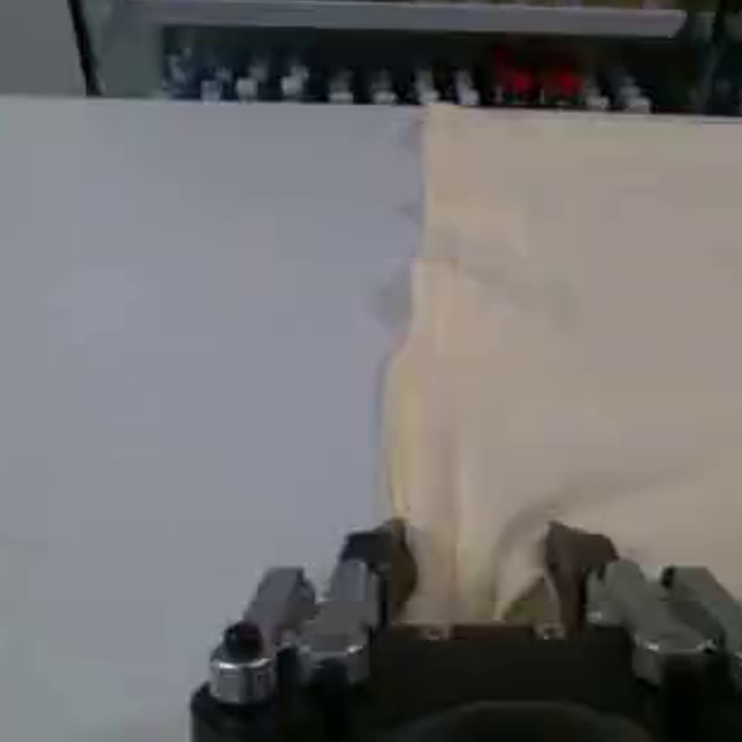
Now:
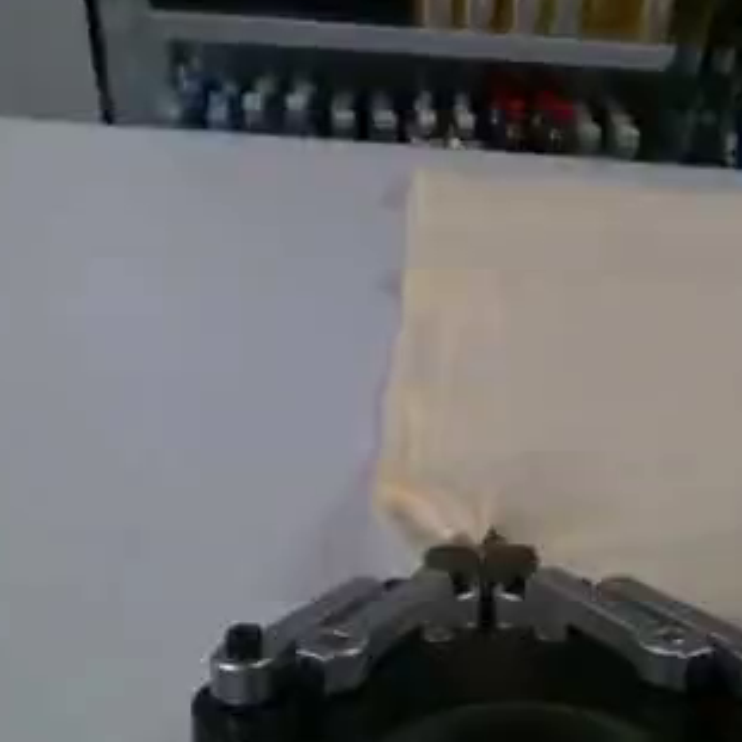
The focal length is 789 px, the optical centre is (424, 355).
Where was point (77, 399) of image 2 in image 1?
[49, 382]
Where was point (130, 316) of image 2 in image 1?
[110, 289]
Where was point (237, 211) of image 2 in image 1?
[229, 176]
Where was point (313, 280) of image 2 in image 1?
[317, 245]
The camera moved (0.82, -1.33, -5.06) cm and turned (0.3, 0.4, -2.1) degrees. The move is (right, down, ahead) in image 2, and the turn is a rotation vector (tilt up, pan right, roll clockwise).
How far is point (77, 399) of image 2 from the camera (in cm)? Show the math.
In image 1: (49, 382)
Lens distortion: small
Corrected for the turn = (49, 382) rotated by (-0.3, -0.4, 2.1) degrees = (41, 372)
Disparity in x = 41 - 77 = -36 px
Pixels from centre = 41 - 424 = -383 px
Depth = (focal length * move right - pixels from centre * move ahead) / disparity = (789 * 0.82 - (-383) * (-5.06)) / (-36) = (646.98 - 1937.98) / (-36) = -1291 / (-36) = 35.9 cm
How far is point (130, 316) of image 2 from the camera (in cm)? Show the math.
In image 1: (110, 289)
Lens distortion: small
Corrected for the turn = (110, 289) rotated by (-0.3, -0.4, 2.1) degrees = (106, 281)
Disparity in y = 281 - 316 = -35 px
Pixels from centre = 281 - 355 = -74 px
Depth = (focal length * move down - pixels from centre * move ahead) / disparity = (789 * (-1.33) - (-74) * (-5.06)) / (-35) = (-1049.37 - 374.44) / (-35) = -1423.81 / (-35) = 40.7 cm
